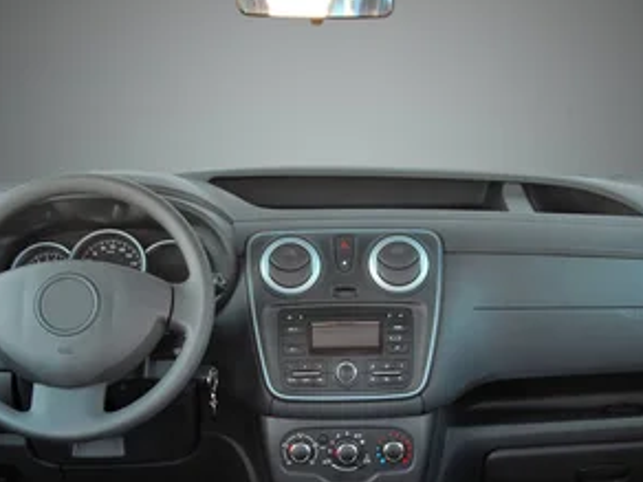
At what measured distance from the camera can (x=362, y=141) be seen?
4718mm

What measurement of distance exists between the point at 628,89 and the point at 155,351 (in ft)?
10.1

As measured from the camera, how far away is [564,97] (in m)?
4.74

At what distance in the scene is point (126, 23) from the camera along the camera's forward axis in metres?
4.66

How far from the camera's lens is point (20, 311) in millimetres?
2017

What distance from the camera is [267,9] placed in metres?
2.09

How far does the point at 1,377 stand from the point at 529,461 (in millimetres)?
1115

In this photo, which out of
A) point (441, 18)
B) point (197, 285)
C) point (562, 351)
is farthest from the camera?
point (441, 18)

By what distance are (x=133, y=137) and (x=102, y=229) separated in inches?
97.5

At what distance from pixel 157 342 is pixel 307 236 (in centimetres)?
45

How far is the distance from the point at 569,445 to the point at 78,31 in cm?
290

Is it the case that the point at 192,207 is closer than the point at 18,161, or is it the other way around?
the point at 192,207

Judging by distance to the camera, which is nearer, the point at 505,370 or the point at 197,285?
the point at 197,285

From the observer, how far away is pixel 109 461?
2477mm

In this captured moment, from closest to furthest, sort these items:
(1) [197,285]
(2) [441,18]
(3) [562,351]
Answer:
(1) [197,285]
(3) [562,351]
(2) [441,18]

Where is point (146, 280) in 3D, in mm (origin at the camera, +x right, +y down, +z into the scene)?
(-301, 69, 2036)

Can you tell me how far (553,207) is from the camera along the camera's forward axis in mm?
2807

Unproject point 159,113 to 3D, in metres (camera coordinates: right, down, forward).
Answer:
(-0.64, -0.50, 4.71)

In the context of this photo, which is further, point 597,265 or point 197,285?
point 597,265

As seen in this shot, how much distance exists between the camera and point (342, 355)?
2.32 meters

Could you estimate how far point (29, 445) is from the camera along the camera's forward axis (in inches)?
96.6

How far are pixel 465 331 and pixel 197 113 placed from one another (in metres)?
2.57

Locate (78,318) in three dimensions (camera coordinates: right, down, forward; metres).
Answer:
(-0.41, 0.13, 2.00)
